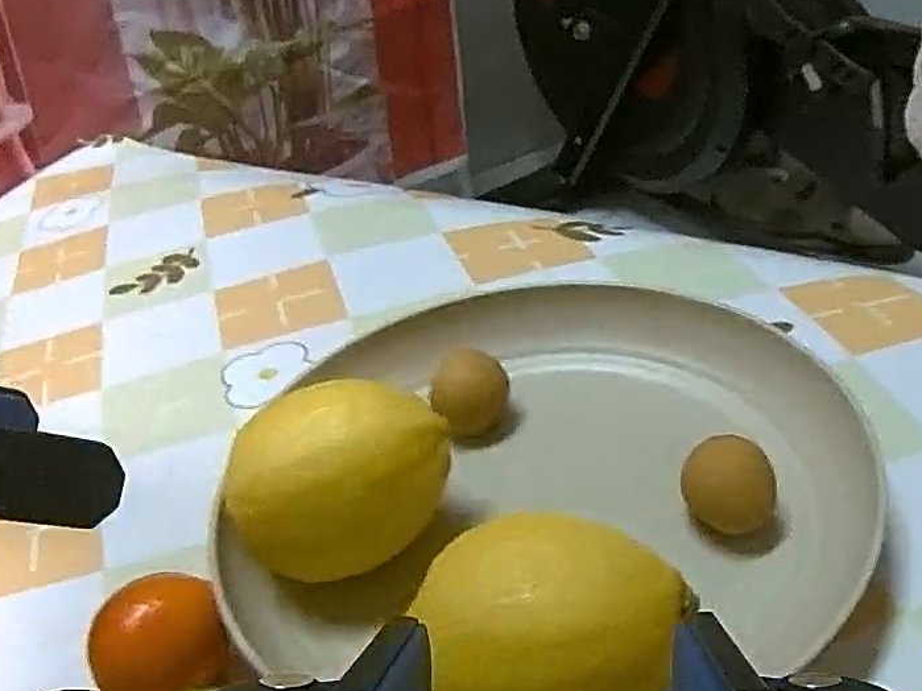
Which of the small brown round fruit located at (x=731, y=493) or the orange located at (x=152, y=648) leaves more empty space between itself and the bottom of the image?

The small brown round fruit

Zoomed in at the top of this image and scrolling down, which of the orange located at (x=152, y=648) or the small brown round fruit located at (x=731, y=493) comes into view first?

The small brown round fruit

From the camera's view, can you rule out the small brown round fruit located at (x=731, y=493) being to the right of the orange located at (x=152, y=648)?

No

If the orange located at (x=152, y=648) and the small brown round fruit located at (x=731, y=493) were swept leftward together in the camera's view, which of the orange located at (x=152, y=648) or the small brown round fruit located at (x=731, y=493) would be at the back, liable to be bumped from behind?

The small brown round fruit

